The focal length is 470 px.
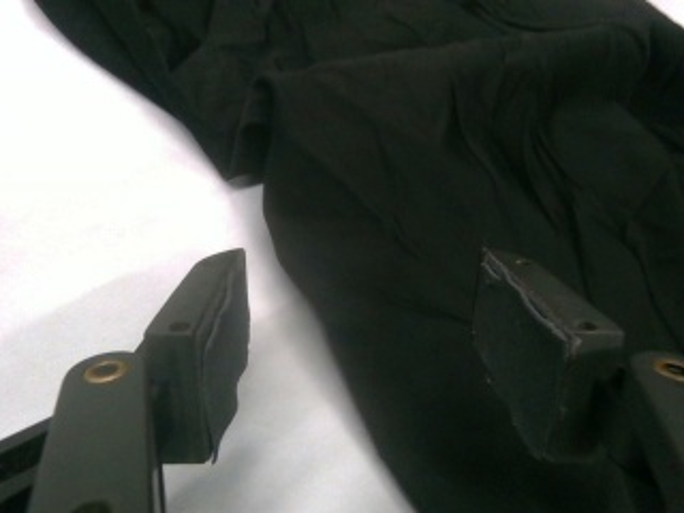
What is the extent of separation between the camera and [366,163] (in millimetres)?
135

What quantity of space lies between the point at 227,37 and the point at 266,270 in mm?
99

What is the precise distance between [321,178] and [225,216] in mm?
35

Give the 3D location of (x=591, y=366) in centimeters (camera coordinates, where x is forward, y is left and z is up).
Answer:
(6.8, -3.6, -1.6)

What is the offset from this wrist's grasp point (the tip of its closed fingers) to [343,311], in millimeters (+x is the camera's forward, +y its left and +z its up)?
(-5, 3, -5)

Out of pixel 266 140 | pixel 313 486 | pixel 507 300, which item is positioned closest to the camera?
pixel 507 300

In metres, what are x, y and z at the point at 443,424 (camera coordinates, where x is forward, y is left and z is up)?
(0.099, -0.021, -0.035)

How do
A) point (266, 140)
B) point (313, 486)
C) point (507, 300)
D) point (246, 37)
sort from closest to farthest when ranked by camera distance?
point (507, 300) < point (313, 486) < point (266, 140) < point (246, 37)

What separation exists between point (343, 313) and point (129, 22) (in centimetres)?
13.2

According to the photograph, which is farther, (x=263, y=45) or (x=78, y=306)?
(x=263, y=45)

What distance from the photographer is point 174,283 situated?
12.4cm

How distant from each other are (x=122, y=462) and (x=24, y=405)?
0.227 ft

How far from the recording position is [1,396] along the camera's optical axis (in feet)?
0.319

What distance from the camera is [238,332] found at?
86 mm

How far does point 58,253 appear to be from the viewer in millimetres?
118

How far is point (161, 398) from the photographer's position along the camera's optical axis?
65mm

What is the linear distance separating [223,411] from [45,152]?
10.6 cm

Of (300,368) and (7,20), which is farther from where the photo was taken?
(7,20)

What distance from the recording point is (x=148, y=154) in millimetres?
144

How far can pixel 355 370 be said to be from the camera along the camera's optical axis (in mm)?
104

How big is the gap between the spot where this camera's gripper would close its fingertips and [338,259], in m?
0.008

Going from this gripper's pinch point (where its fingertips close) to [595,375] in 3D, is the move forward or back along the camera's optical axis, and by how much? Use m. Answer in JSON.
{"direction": "back", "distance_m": 0.045}

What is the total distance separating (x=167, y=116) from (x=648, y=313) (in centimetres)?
17.6

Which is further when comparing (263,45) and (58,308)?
(263,45)

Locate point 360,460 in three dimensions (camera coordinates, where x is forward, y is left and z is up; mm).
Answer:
(110, -4, -49)

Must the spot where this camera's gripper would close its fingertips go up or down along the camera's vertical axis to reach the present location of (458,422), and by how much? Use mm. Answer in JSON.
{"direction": "down", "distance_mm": 28}

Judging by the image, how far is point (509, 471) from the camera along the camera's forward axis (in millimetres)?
98
